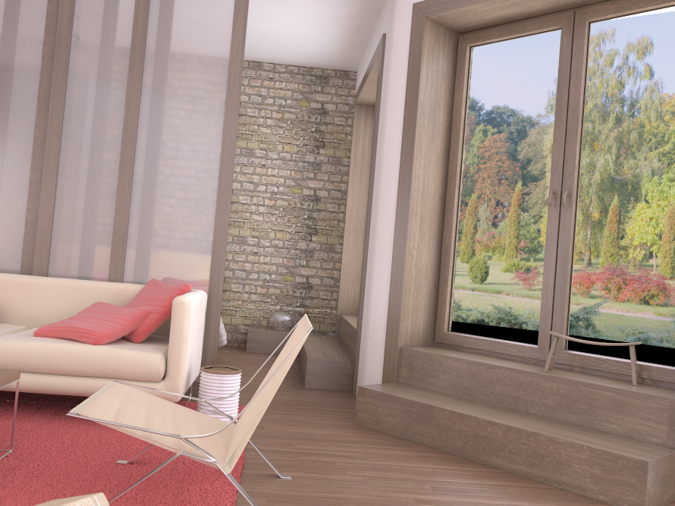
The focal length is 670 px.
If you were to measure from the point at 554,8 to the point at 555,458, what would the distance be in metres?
2.78

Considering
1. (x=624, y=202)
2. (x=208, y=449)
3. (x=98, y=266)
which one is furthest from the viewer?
(x=98, y=266)

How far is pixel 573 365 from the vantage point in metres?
4.10

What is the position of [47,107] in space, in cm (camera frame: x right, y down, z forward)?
(-207, -104, 475)

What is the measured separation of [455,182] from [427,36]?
3.40ft

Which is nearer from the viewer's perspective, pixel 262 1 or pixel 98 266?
pixel 98 266

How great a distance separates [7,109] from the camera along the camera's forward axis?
474 centimetres

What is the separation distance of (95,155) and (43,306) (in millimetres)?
1122

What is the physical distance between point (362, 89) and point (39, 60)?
3.06 metres

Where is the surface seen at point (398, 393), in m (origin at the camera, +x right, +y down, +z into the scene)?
(0.38, 0.87, 4.19)

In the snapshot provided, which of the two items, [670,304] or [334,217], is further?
[334,217]

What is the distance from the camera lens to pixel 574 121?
4.21 meters

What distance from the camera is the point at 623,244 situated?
397cm

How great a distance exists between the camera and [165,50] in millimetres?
4750

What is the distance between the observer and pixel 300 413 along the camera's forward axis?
4.48 meters

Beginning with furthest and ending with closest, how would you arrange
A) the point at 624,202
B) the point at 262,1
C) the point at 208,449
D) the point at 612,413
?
the point at 262,1 → the point at 624,202 → the point at 612,413 → the point at 208,449

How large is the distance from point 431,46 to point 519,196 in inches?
48.3

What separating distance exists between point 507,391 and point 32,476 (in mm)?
2591

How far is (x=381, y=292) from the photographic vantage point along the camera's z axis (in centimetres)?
477

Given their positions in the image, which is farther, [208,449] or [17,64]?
[17,64]

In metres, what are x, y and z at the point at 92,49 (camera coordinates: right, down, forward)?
(-1.75, -1.45, 4.76)

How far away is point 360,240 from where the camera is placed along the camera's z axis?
286 inches

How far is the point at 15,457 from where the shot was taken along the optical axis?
2.99 m
